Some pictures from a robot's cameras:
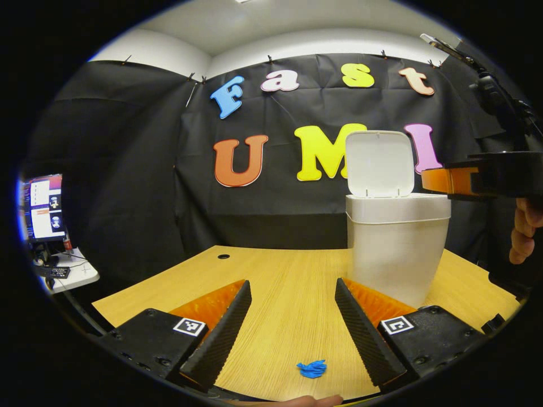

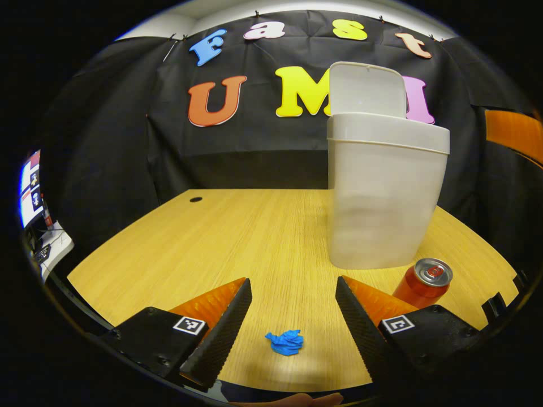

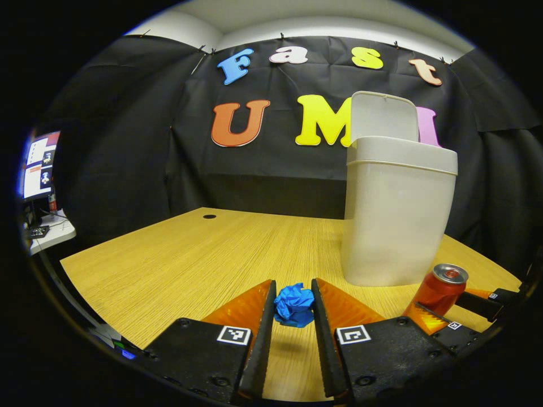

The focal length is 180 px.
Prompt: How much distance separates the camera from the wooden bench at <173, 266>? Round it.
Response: ~32cm.

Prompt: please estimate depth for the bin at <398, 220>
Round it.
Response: ~22cm.

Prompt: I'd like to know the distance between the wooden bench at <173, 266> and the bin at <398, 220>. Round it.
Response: ~43cm.

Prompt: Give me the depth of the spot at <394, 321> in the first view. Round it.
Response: ~5cm.

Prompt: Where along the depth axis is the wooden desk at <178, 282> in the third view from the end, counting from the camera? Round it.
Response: ~45cm.

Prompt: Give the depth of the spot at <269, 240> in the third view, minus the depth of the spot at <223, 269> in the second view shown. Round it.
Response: 18cm.

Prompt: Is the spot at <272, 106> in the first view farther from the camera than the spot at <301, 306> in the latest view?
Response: Yes.

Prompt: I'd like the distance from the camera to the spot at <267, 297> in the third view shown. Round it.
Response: ~11cm.

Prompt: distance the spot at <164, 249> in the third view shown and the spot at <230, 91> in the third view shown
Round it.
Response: ~86cm.

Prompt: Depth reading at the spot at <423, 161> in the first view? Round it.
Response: ~55cm.

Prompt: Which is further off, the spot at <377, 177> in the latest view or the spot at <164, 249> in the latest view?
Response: The spot at <164, 249> in the latest view.

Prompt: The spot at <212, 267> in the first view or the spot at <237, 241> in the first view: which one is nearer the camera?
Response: The spot at <212, 267> in the first view.

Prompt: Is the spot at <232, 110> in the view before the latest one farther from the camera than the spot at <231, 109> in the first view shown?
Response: No.

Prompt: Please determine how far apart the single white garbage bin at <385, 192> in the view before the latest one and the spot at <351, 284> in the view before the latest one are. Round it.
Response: ~16cm.

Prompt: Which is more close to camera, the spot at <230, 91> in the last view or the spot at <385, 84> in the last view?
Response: The spot at <385, 84> in the last view.

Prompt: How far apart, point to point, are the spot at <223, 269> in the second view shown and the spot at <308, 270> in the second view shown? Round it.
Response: ~15cm.

